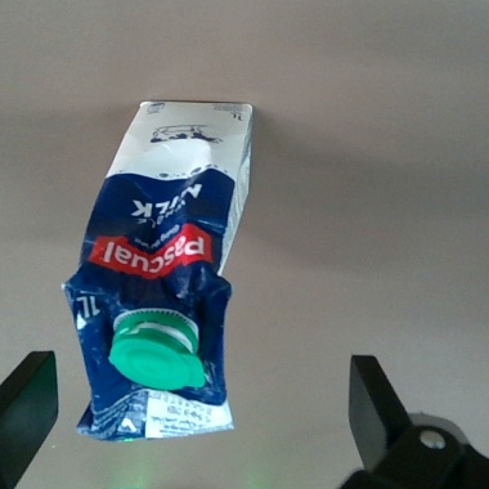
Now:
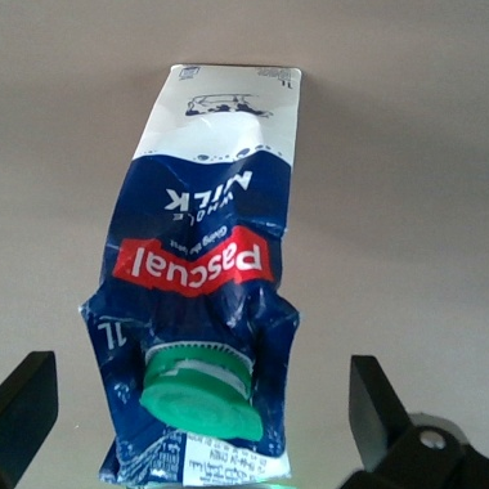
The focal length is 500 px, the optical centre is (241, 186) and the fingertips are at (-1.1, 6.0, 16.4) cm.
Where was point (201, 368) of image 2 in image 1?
[157, 327]
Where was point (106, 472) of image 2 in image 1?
[82, 426]
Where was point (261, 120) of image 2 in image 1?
[212, 145]
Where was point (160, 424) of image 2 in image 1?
[126, 381]
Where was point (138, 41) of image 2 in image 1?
[112, 82]
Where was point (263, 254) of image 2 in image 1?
[206, 244]
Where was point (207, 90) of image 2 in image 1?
[170, 122]
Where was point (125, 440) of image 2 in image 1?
[97, 394]
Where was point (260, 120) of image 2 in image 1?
[211, 145]
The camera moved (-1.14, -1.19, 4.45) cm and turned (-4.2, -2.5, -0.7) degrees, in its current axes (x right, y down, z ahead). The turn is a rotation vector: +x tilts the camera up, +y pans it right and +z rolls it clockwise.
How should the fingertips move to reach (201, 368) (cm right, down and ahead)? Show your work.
Match in image 1: (157, 327)
Lens distortion: small
Corrected for the turn = (157, 327) rotated by (4.2, 2.5, 0.7) degrees = (179, 287)
Disparity in y = 287 − 368 = -81 px
Pixels from centre = 287 − 186 = 101 px
Depth = (focal length × move down − pixels from centre × move ahead) ÷ disparity = (500 × (-1.19) − 101 × 4.45) ÷ (-81) = (-595 − 449.45) ÷ (-81) = -1044.45 ÷ (-81) = 12.9 cm
Right of the camera = (x − centre x) × depth ÷ focal length = (201 − 241) × 12.9 ÷ 500 = -1.0 cm
Down from the camera = (y − centre y) × depth ÷ focal length = (368 − 186) × 12.9 ÷ 500 = 4.7 cm
Offset = (right, down, depth) − fingertips = (-1.0, 4.7, 12.9) − (-1.1, 6.0, 16.4) = (0.1, -1.3, -3.5) cm
Between the fingers? maybe
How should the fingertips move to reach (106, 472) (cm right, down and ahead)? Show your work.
Match in image 1: (82, 426)
Lens distortion: small
Corrected for the turn = (82, 426) rotated by (4.2, 2.5, 0.7) degrees = (108, 378)
Disparity in y = 378 − 472 = -94 px
Pixels from centre = 378 − 186 = 192 px
Depth = (focal length × move down − pixels from centre × move ahead) ÷ disparity = (500 × (-1.19) − 192 × 4.45) ÷ (-94) = (-595 − 854.4) ÷ (-94) = -1449.4 ÷ (-94) = 15.4 cm
Right of the camera ≈ -4.2 cm
Down from the camera ≈ 9.0 cm
Offset = (right, down, depth) − fingertips = (-4.2, 9.0, 15.4) − (-1.1, 6.0, 16.4) = (-3.1, 3.0, -1.0) cm
Between the fingers? no
